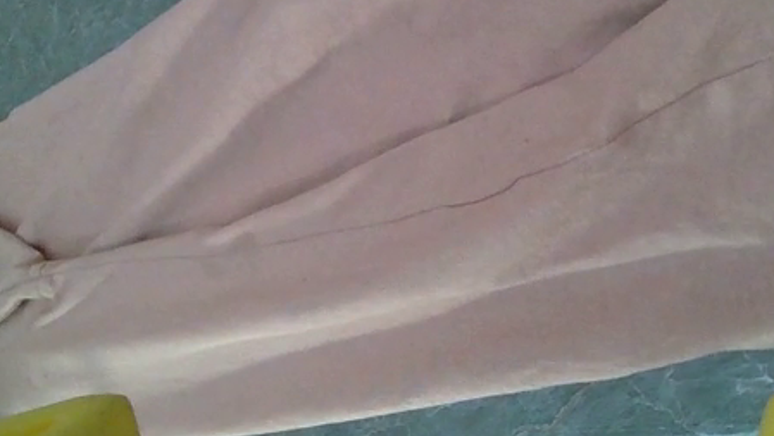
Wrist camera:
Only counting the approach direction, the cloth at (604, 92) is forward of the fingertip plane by 14.0 cm.
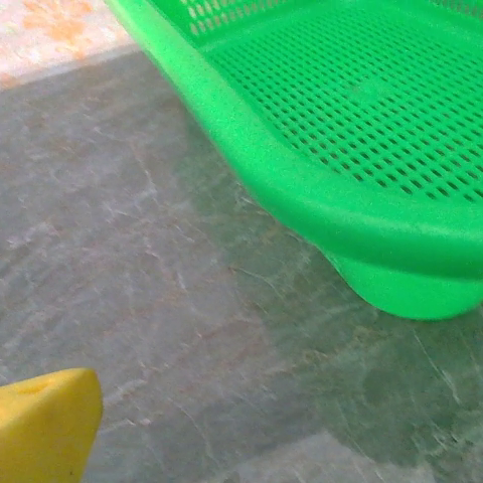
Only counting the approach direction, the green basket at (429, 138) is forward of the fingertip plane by 15.9 cm.
